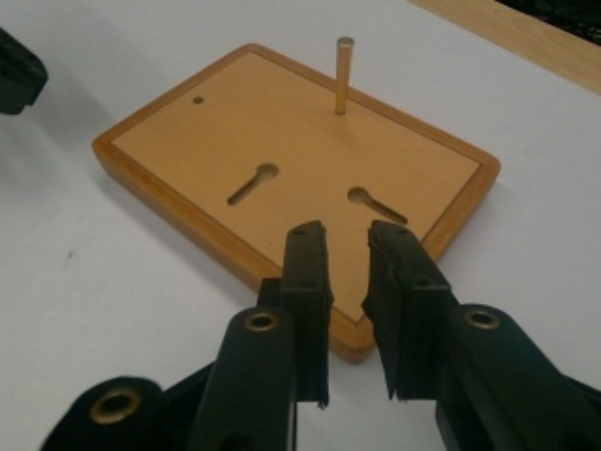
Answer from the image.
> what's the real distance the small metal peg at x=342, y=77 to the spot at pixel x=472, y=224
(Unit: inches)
I get 3.9 inches.
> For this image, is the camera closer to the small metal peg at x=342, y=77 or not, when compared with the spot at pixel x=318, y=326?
no
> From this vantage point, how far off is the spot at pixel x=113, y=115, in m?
It's roughly 0.246 meters from the lens.
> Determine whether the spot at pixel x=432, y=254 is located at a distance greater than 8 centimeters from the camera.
yes
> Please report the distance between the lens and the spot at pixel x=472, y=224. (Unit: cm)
Depth: 20.0 centimeters.
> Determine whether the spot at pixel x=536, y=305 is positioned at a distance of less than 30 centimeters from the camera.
yes
